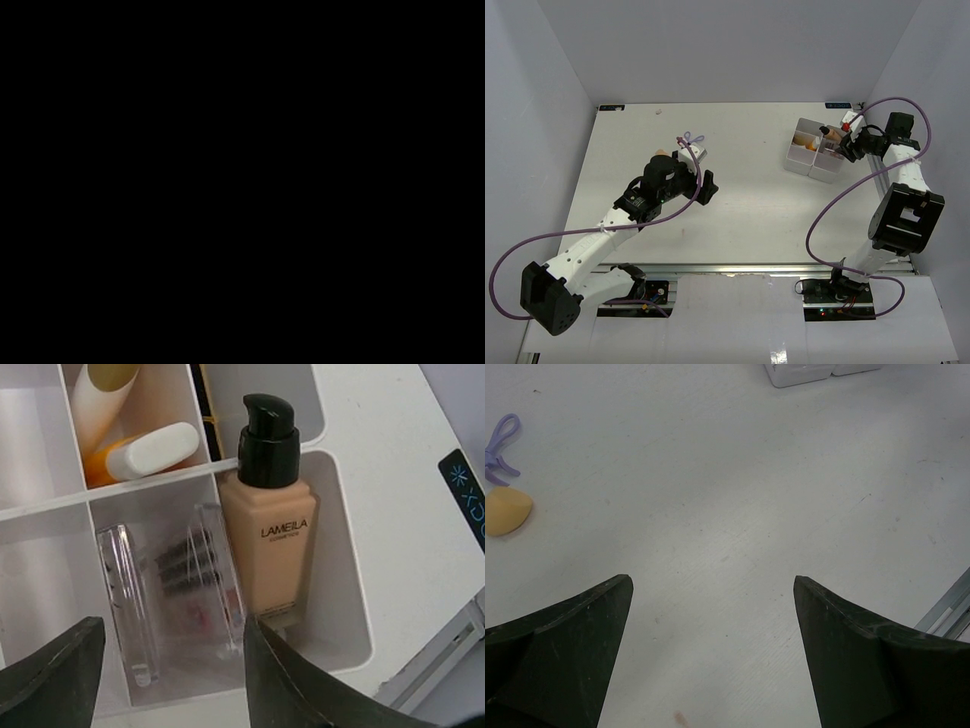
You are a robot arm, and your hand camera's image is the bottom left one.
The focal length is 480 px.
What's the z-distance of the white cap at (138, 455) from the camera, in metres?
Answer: ~0.187 m
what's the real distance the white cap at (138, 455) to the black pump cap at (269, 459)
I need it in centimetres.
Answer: ~5.1 cm
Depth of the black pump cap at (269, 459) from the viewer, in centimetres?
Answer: ~18.1 cm
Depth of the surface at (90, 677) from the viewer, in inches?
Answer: ~5.1 in
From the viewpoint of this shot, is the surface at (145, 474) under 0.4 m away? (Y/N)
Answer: Y
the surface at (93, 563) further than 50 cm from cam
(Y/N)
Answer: N
